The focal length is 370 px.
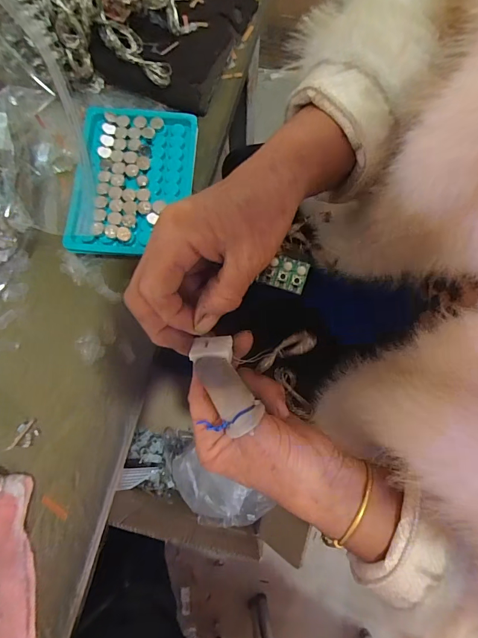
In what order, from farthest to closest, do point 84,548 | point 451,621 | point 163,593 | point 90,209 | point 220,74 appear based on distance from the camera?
1. point 163,593
2. point 220,74
3. point 90,209
4. point 84,548
5. point 451,621

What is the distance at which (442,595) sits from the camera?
0.211 m

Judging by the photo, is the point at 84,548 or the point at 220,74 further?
the point at 220,74

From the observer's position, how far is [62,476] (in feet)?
0.889

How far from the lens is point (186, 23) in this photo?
14.50 inches

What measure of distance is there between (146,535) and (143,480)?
0.691ft

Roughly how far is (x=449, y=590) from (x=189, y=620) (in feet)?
2.843

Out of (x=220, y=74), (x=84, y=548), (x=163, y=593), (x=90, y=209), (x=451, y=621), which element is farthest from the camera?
(x=163, y=593)

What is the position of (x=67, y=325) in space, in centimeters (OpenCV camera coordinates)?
(-13.6, 0.5, 30.1)

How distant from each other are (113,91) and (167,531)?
667 millimetres

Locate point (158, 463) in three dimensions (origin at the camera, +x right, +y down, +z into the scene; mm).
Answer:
(-186, 339, 858)

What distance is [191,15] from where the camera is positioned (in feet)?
1.228

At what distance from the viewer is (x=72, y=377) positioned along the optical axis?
0.954 ft

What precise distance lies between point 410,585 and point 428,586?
10 mm

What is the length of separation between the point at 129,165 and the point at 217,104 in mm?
113

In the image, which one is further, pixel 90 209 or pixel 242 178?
pixel 90 209

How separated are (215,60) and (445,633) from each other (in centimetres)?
48.8

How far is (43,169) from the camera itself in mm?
326

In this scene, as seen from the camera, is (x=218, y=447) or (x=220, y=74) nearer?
(x=218, y=447)

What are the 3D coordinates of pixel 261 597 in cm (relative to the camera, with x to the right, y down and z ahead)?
(5.7, 67.1, 86.5)

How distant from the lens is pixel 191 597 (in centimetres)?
86.2

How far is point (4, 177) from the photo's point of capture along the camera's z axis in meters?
0.287

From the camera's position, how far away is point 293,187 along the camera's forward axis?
0.223m
